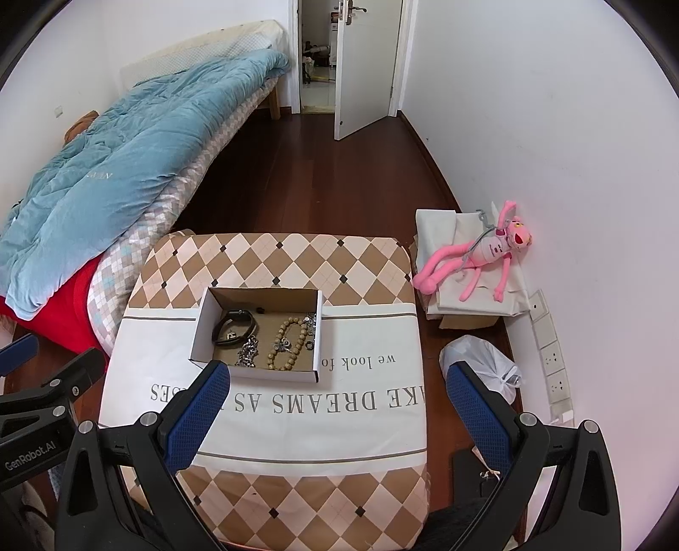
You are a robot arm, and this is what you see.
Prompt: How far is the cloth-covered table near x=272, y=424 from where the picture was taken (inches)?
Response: 13.1 inches

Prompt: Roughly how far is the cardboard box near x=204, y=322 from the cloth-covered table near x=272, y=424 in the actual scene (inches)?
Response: 7.1 inches

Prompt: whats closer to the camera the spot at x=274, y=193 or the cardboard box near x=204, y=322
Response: the cardboard box near x=204, y=322

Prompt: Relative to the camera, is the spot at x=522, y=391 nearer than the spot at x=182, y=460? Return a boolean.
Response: false

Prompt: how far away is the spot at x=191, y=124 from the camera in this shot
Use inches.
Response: 24.2 inches

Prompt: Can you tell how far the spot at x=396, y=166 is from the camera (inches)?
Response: 58.2 inches

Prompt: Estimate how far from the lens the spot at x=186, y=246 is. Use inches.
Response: 19.7 inches

